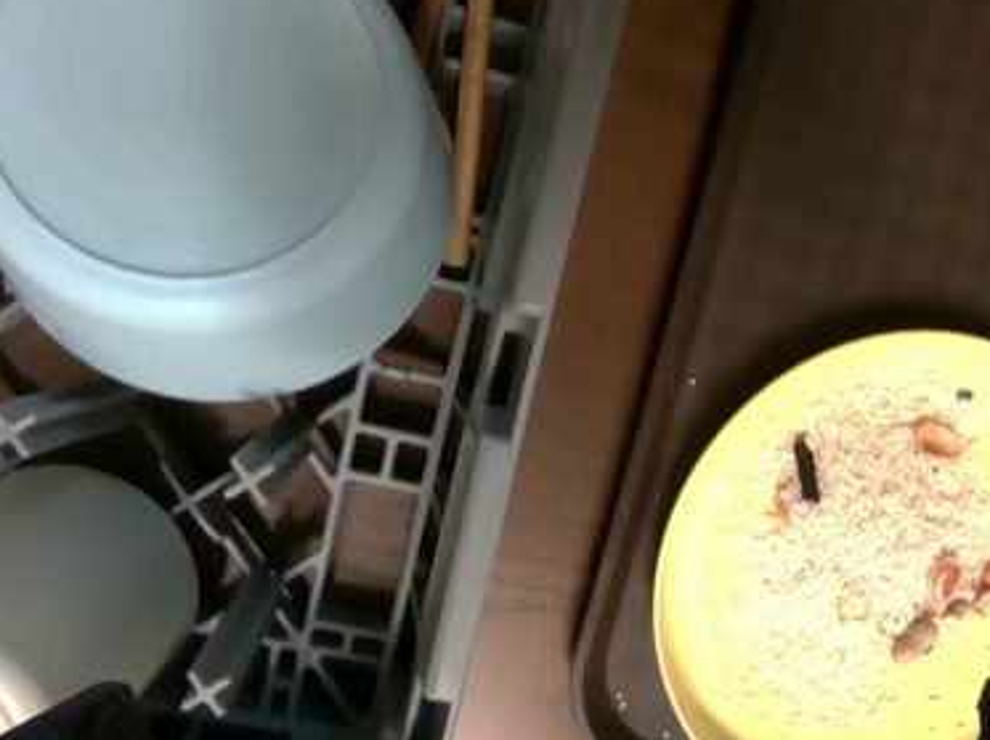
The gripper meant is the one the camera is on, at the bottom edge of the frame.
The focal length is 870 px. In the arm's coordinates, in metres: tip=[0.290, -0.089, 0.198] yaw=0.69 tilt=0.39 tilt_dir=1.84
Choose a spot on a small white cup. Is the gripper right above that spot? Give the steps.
Small white cup: at (35, 606)
Spot straight below the gripper: (474, 518)
Error right in the picture ≈ -0.102 m
Error up in the picture ≈ -0.022 m
Picture right, in the arm's axes = (cos(yaw), sin(yaw)) = (cos(0.69), sin(0.69)) = (0.771, 0.637)
Picture up, in the arm's axes = (-sin(yaw), cos(yaw)) = (-0.637, 0.771)
Move = error right × picture right + error up × picture up = -0.102 × (0.771, 0.637) + (-0.022) × (-0.637, 0.771) = (-0.065, -0.082) m
Target = tip + move = (0.290, -0.089) + (-0.065, -0.082) = (0.225, -0.171) m
Length of the move = √((-0.065)² + (-0.082)²) = 0.105 m
Lined up (within 0.02 m)? 0.105 ≥ 0.02, so no
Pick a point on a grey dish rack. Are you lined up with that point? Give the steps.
Grey dish rack: at (338, 587)
Spot straight below the gripper: (474, 518)
Error right in the picture ≈ -0.039 m
Error up in the picture ≈ -0.043 m
Picture right, in the arm's axes = (cos(yaw), sin(yaw)) = (cos(0.69), sin(0.69)) = (0.771, 0.637)
Picture up, in the arm's axes = (-sin(yaw), cos(yaw)) = (-0.637, 0.771)
Move = error right × picture right + error up × picture up = -0.039 × (0.771, 0.637) + (-0.043) × (-0.637, 0.771) = (-0.003, -0.058) m
Target = tip + move = (0.290, -0.089) + (-0.003, -0.058) = (0.287, -0.147) m
Length of the move = √((-0.003)² + (-0.058)²) = 0.058 m
Lined up (within 0.02 m)? 0.058 ≥ 0.02, so no
